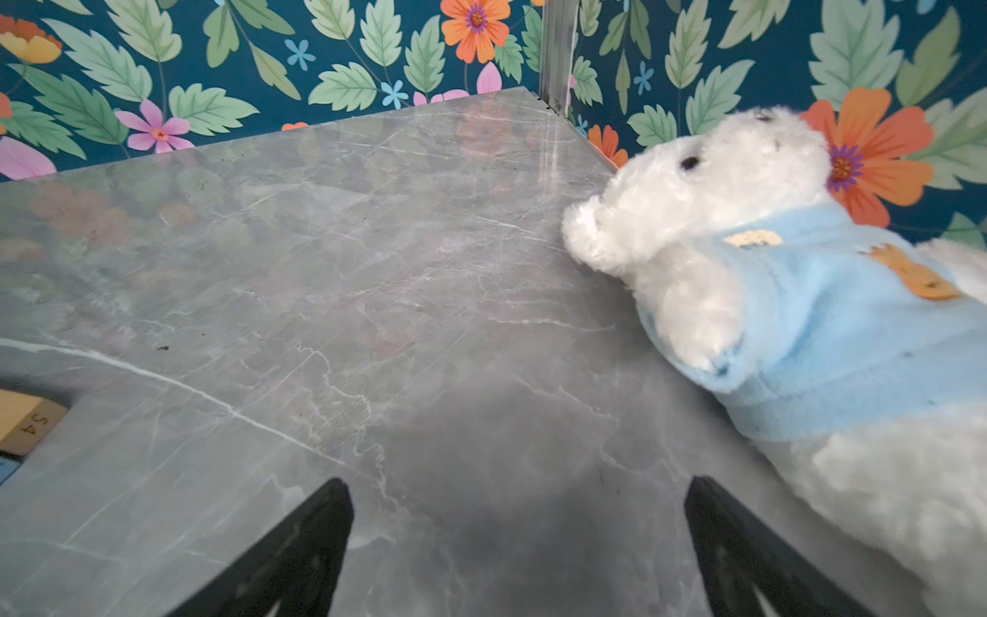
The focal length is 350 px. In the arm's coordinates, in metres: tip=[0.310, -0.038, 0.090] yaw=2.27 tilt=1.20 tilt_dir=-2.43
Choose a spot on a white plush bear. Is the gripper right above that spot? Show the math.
White plush bear: at (824, 322)
Going straight down, the gripper lands at: (516, 555)
Offset right in the image ≈ 0.109 m
Offset up in the image ≈ 0.052 m
Image right, in the arm's axes = (cos(yaw), sin(yaw)) = (cos(2.27), sin(2.27)) = (-0.644, 0.765)
Image up, in the arm's axes = (-sin(yaw), cos(yaw)) = (-0.765, -0.644)
Move = offset right · image right + offset up · image up = 0.109 · (-0.644, 0.765) + 0.052 · (-0.765, -0.644) = (-0.110, 0.050) m
Target = tip + move = (0.310, -0.038) + (-0.110, 0.050) = (0.200, 0.012) m
Length of the move = √((-0.110)² + 0.050²) = 0.121 m
Lined up (within 0.02 m)? 0.121 ≥ 0.02, so no
